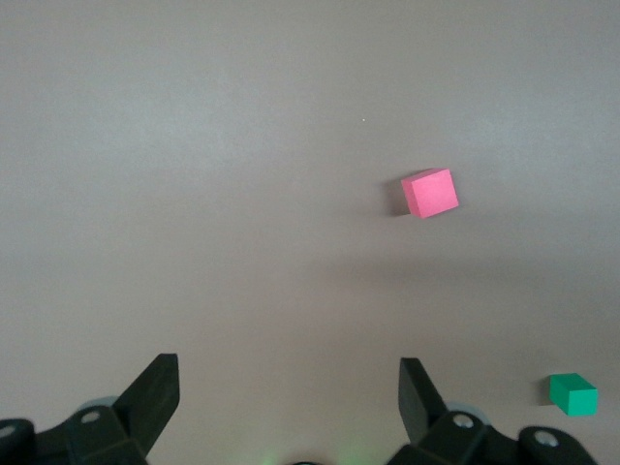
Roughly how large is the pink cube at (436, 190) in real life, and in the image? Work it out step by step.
Actual span ≈ 7.0 cm
Opposite edges: (407, 199), (453, 186)
Span in pixels = √((453 - 407)² + (199 - 186)²) = 48 px
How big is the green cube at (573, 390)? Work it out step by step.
Actual span ≈ 7.4 cm
Opposite edges: (573, 373), (573, 416)
Span in pixels = 416 - 373 = 43 px
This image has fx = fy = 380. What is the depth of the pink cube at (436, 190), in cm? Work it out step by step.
Depth = focal length × actual span / span in pixels = 380 × 7.0 / 48 = 55.4 cm
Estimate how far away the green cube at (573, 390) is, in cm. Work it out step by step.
Depth = focal length × actual span / span in pixels = 380 × 7.4 / 43 = 65.4 cm
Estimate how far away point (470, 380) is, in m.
0.686
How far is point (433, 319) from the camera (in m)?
0.662
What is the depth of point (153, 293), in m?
0.642
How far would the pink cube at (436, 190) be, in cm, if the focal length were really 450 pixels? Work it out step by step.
Depth = focal length × actual span / span in pixels = 450 × 7.0 / 48 = 65.6 cm
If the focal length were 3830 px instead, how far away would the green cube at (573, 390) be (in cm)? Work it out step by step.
Depth = focal length × actual span / span in pixels = 3830 × 7.4 / 43 = 659.1 cm
